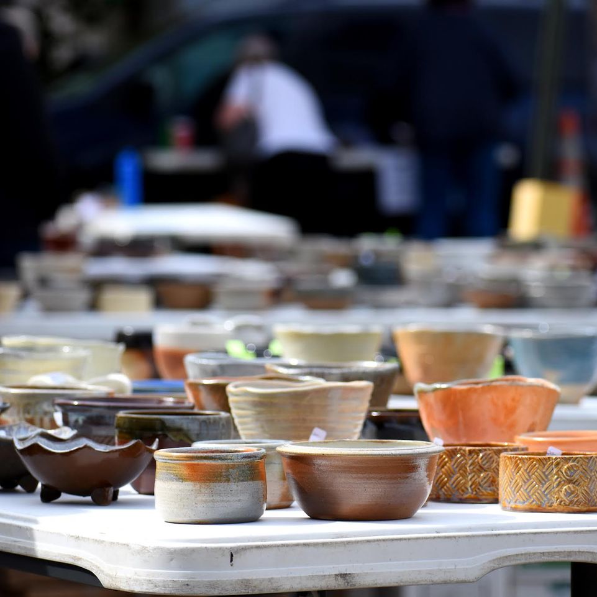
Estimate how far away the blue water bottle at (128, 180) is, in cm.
1604.7
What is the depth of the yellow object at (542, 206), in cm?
1393.7
